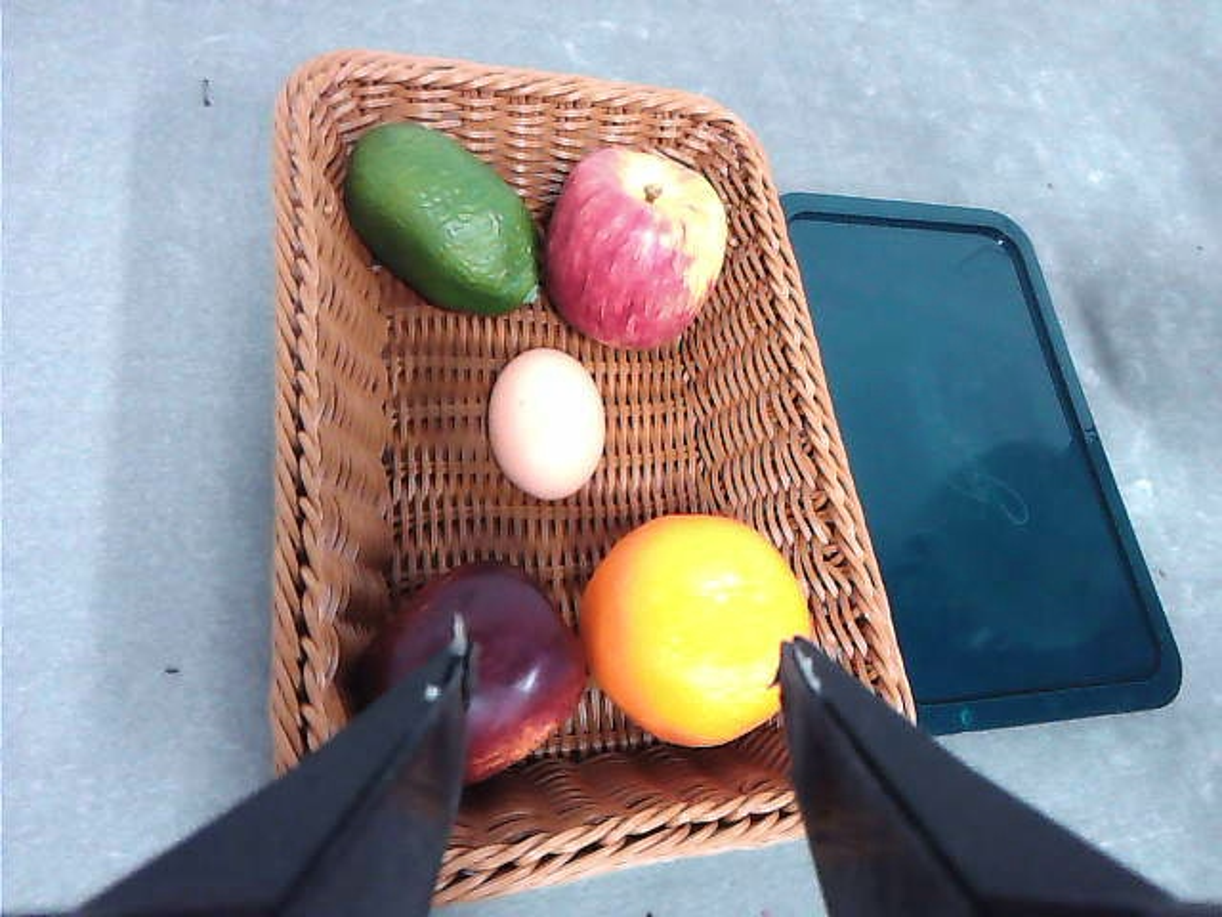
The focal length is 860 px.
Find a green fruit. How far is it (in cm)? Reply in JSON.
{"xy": [434, 211], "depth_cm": 31.8}
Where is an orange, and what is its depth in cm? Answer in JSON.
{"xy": [694, 602], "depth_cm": 27.7}
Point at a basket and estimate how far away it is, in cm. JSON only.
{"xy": [392, 495], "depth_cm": 32.5}
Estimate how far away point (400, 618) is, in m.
0.262
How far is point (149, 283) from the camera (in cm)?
34.2
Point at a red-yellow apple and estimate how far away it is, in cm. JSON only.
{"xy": [638, 220], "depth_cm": 31.9}
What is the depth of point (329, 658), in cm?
25.0
